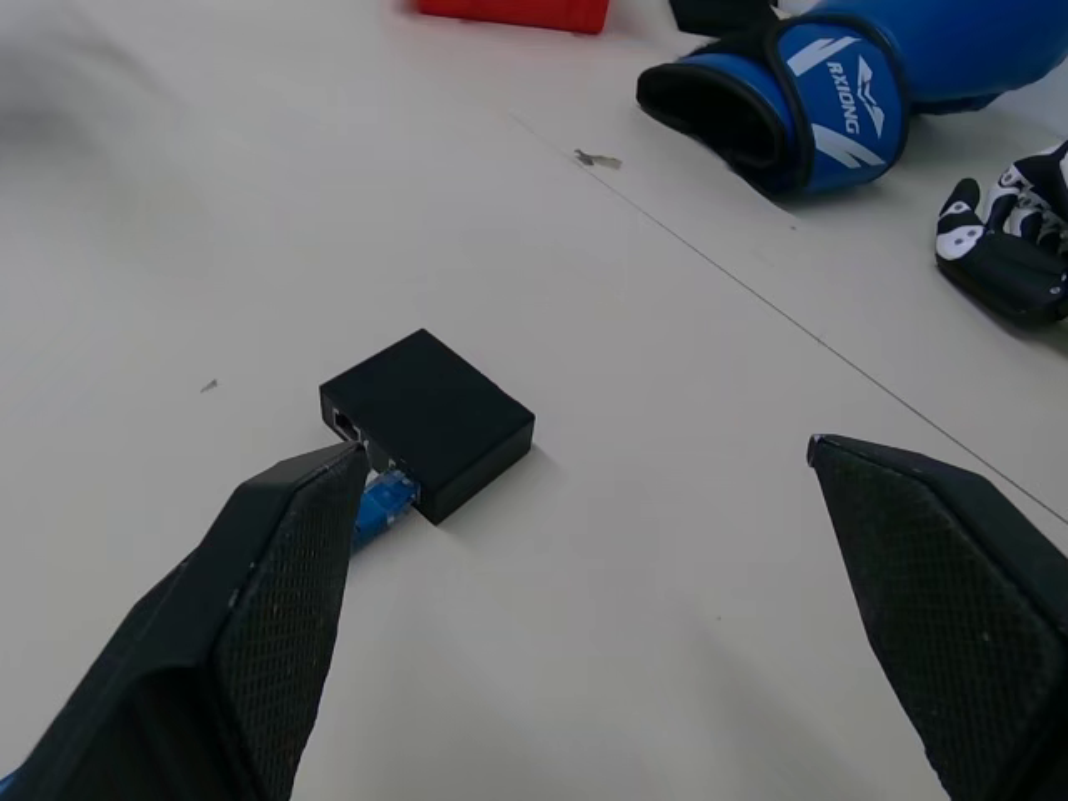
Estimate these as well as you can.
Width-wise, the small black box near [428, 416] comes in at 56 mm.
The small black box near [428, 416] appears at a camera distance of 203 mm.
